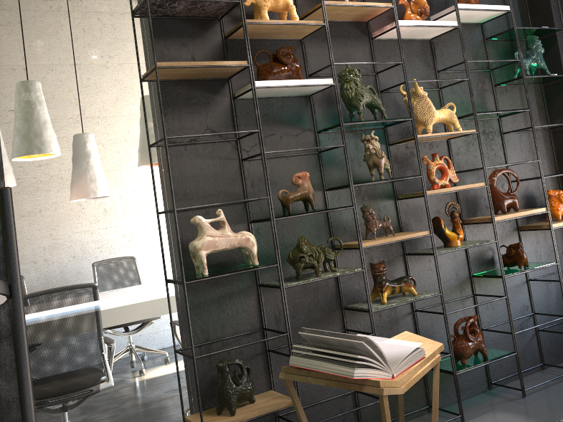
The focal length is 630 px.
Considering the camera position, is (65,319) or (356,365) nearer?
(356,365)

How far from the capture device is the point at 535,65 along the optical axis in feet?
14.2

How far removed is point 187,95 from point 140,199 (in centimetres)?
59

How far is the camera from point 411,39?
4.01m

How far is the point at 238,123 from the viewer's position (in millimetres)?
3398

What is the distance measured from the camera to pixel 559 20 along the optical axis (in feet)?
14.6

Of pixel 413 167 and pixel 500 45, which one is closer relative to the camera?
pixel 413 167

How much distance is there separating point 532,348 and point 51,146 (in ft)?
10.8

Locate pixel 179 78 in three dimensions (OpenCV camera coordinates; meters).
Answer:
(-0.53, -0.68, 3.24)

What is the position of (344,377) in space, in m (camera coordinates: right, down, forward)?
(0.26, 0.69, 2.73)

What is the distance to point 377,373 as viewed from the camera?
106 inches

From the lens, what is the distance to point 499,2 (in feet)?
14.5

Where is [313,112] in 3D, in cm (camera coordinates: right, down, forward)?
(18, -57, 362)

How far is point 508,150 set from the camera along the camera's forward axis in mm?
4357

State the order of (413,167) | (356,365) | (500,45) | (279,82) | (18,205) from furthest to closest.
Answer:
(500,45), (413,167), (279,82), (18,205), (356,365)

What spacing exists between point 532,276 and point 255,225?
211cm

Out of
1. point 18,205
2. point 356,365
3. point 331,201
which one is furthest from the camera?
point 331,201

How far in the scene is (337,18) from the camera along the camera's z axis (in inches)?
146

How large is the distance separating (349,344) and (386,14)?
2.20m

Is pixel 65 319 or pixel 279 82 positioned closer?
pixel 65 319

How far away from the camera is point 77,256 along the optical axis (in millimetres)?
3045

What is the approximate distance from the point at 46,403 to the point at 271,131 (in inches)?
67.9

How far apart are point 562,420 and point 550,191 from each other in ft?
5.02
